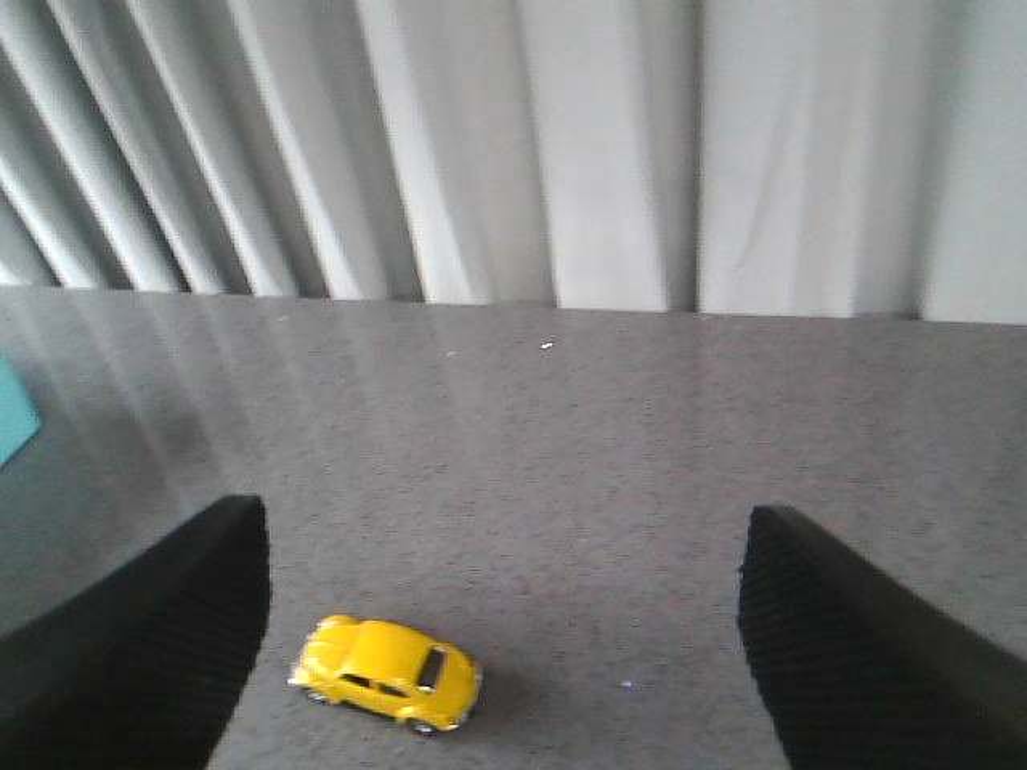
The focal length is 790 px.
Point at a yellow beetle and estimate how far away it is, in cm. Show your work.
Pixel: (382, 666)
Edges: (305, 646), (476, 700)
Size in pixels = sqrt((476 - 305)**2 + (700 - 646)**2) = 179 px
Physical size ~ 10.9 cm
Distance = focal length * physical size / size in pixels = 790 * 10.9 / 179 = 48.1 cm
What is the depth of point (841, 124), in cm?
58.1
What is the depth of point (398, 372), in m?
0.70
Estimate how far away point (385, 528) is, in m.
0.56
